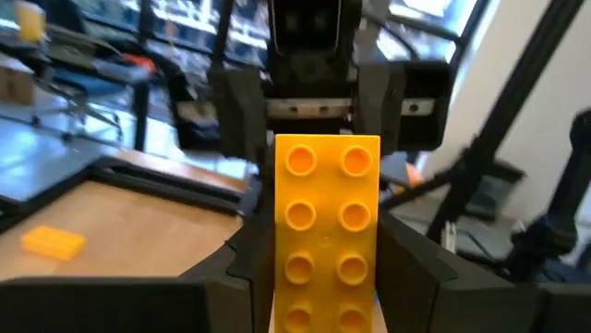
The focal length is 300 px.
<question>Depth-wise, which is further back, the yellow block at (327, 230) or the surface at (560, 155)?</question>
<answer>surface at (560, 155)</answer>
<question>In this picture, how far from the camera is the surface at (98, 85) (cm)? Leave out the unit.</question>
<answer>244.5</answer>
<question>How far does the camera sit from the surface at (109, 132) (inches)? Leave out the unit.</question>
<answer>107.8</answer>
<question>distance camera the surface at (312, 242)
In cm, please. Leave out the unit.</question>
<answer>9.1</answer>
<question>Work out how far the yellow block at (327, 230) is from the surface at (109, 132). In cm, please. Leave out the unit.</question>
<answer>319.6</answer>
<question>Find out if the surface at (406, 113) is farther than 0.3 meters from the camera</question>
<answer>No</answer>
